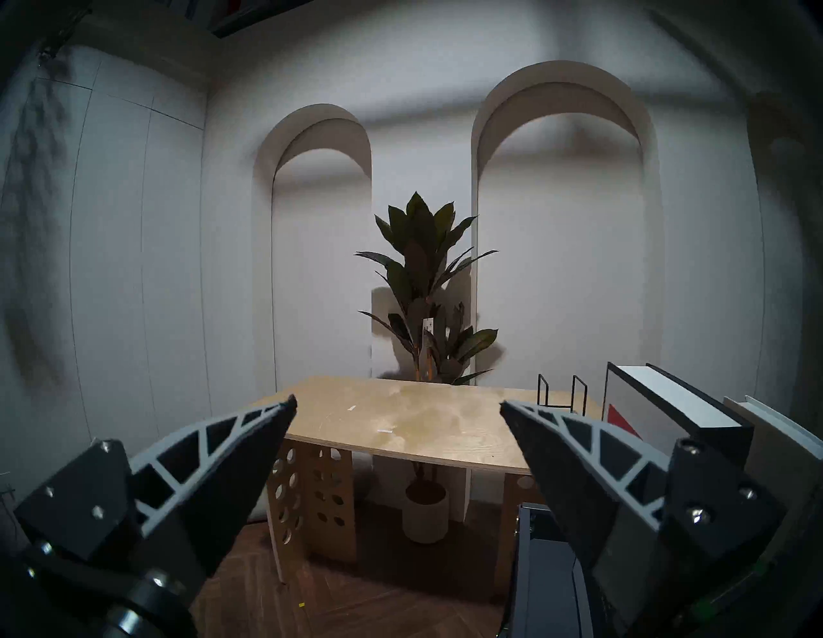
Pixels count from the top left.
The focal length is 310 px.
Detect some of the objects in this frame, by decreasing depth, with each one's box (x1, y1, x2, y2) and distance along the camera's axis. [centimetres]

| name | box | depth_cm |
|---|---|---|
| green potted plant | [357, 192, 497, 542] | 140.7 |
| white plant pot | [402, 488, 449, 544] | 138.3 |

